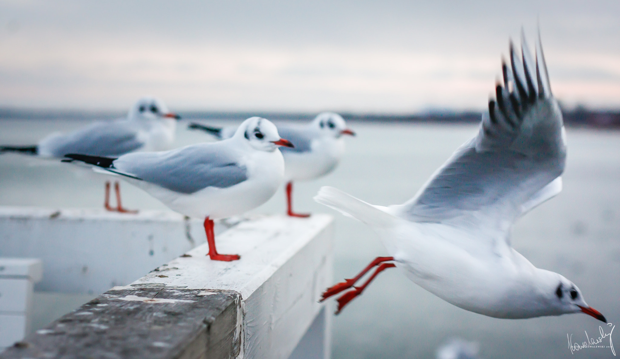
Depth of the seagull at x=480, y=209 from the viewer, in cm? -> 102.9 cm
